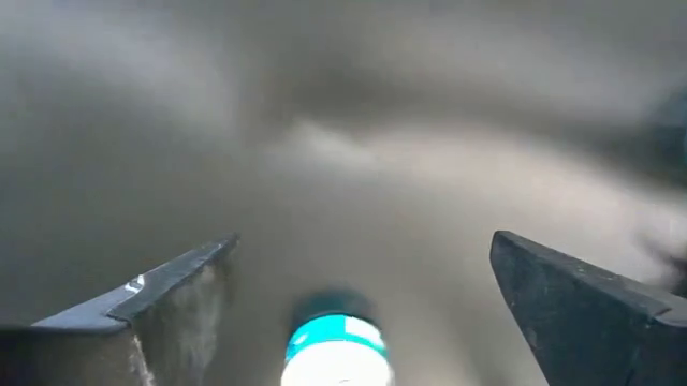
Question: depth check: the point at (346, 324) vs the point at (356, 62), which is farther
Tell me briefly.
Answer: The point at (346, 324).

Question: Please verify whether the lens is less than 20 centimeters from the blue-labelled tin seen at (335, 349). Answer yes or no.
Answer: no

Question: At what distance from the camera does the point at (552, 184) appear? Round it. Tell me briefly.
Answer: Close to 27 centimeters.

Question: Would you say the point at (430, 332) sits under 50 centimeters away from the camera? Answer yes or no.
Answer: yes

Question: Tell me the distance from the camera to the point at (527, 351). Round it. Tell me briefly.
Answer: Roughly 33 centimeters from the viewpoint.

Question: Say the depth of the point at (239, 191). Round it. Tell me briefly.
Answer: About 27 centimeters from the camera.

Question: distance from camera to the point at (466, 19)? Round it. Tell me briefly.
Answer: Looks like 23 centimeters.

